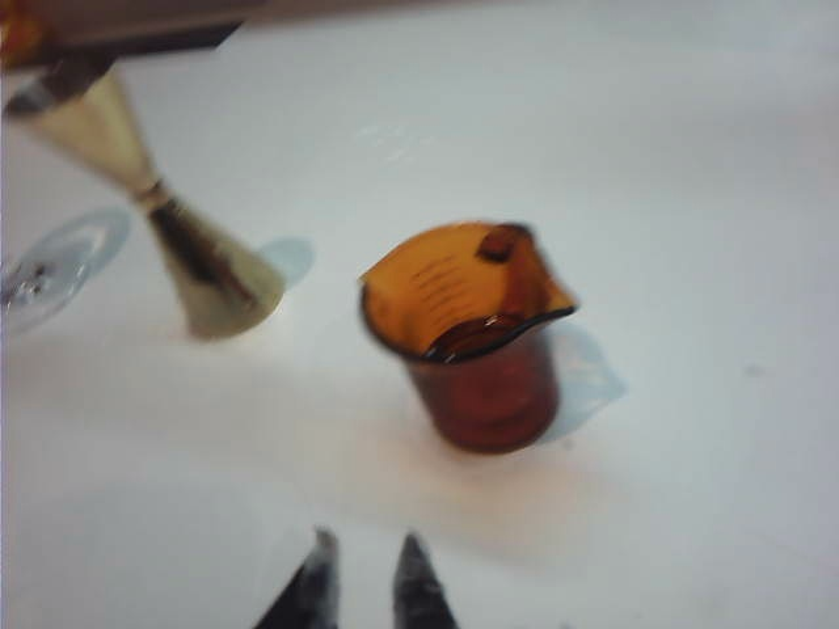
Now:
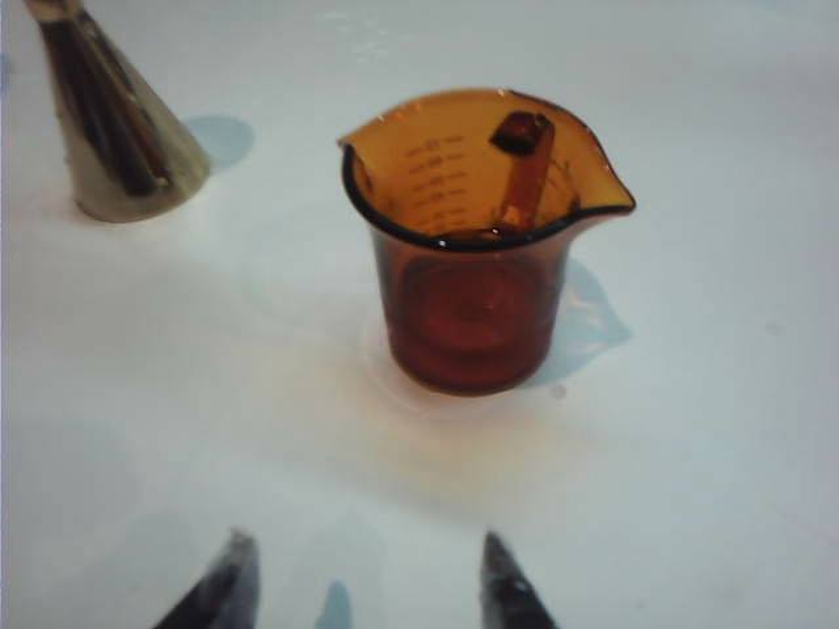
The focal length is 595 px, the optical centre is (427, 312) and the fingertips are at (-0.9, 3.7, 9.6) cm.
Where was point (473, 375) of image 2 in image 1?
[496, 438]
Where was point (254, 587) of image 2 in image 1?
[339, 585]
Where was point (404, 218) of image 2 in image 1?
[422, 323]
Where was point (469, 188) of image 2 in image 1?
[470, 290]
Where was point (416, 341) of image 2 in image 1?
[446, 418]
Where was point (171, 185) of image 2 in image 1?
[256, 304]
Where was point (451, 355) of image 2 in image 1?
[473, 426]
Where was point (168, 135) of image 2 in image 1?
[247, 269]
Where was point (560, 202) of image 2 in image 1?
[536, 296]
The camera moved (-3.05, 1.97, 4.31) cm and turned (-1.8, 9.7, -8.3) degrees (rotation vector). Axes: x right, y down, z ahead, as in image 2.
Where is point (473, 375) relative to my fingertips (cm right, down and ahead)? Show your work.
Match in image 1: (496, 438)
Lens distortion: small
With the camera's turn undone = (496, 438) rotated by (1.8, -9.7, 8.3) degrees = (378, 420)
Disparity in x = 378 - 473 = -95 px
Pixels from centre = 378 - 427 = -49 px
Depth = (focal length · move right - pixels from centre · move ahead) / disparity = (595 · (-3.05) - (-49) · 4.31) / (-95) = (-1814.75 - (-211.19)) / (-95) = -1603.56 / (-95) = 16.9 cm
Right of the camera = (x - centre x) · depth / focal length = (473 - 427) · 16.9 / 595 = 1.3 cm
Down from the camera = (y - centre y) · depth / focal length = (375 - 312) · 16.9 / 595 = 1.8 cm
Offset = (right, down, depth) - fingertips = (1.3, 1.8, 16.9) - (-0.9, 3.7, 9.6) = (2.2, -1.9, 7.3) cm
Between the fingers? no
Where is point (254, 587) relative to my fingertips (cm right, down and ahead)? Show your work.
Match in image 1: (339, 585)
Lens distortion: small
With the camera's turn undone = (339, 585) rotated by (1.8, -9.7, 8.3) degrees = (195, 551)
Disparity in x = 195 - 254 = -59 px
Pixels from centre = 195 - 427 = -232 px
Depth = (focal length · move right - pixels from centre · move ahead) / disparity = (595 · (-3.05) - (-232) · 4.31) / (-59) = (-1814.75 - (-999.92)) / (-59) = -814.83 / (-59) = 13.8 cm
Right of the camera = (x - centre x) · depth / focal length = (254 - 427) · 13.8 / 595 = -4.0 cm
Down from the camera = (y - centre y) · depth / focal length = (587 - 312) · 13.8 / 595 = 6.4 cm
Offset = (right, down, depth) - fingertips = (-4.0, 6.4, 13.8) - (-0.9, 3.7, 9.6) = (-3.1, 2.7, 4.2) cm
Between the fingers? no
